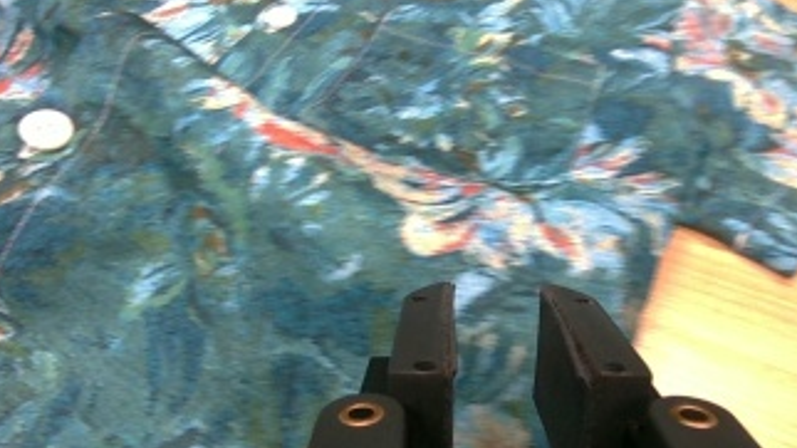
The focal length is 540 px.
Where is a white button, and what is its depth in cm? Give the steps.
Position in the image: (43, 127)
Opposite edges: (18, 129), (73, 129)
Span in pixels = 73 - 18 = 55 px
Real span ≈ 2.0 cm
Distance from the camera = focal length × real span / span in pixels = 540 × 2.0 / 55 = 19.6 cm
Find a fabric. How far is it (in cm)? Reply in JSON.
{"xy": [340, 149], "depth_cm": 20.2}
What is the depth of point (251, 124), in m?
0.207
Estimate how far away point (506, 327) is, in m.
0.166
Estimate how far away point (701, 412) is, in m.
0.071
